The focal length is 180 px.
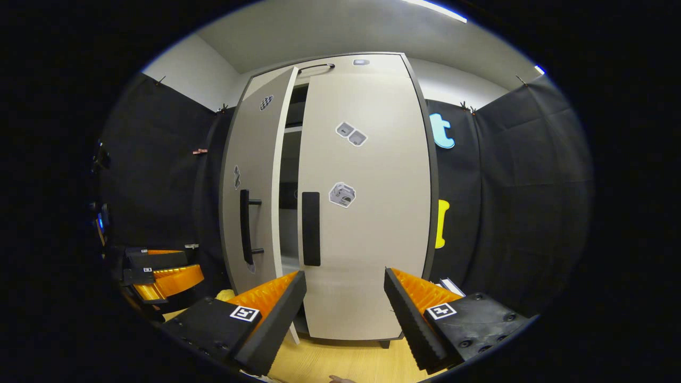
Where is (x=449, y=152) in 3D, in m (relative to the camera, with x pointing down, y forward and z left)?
(-0.285, 0.807, -0.624)

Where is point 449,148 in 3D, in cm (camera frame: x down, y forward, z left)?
(-31.1, 80.8, -62.5)

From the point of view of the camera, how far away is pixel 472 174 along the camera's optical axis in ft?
2.562

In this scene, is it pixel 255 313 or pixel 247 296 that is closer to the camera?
pixel 255 313

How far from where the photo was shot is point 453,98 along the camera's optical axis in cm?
82.9

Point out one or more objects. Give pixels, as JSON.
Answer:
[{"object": "wooden table", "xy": [340, 361]}]

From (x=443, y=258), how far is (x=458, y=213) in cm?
31.8

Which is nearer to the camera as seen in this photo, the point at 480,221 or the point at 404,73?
the point at 404,73

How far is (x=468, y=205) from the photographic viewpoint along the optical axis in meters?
0.787

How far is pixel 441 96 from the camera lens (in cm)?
84.9

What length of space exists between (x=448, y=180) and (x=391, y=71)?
73.0 centimetres

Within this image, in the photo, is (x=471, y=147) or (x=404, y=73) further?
(x=471, y=147)

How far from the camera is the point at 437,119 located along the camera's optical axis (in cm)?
81.7

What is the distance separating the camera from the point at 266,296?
0.091m

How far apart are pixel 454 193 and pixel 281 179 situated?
2.932 ft

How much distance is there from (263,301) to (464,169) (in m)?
1.073

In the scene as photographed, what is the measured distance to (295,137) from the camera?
0.434m

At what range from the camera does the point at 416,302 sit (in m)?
0.079
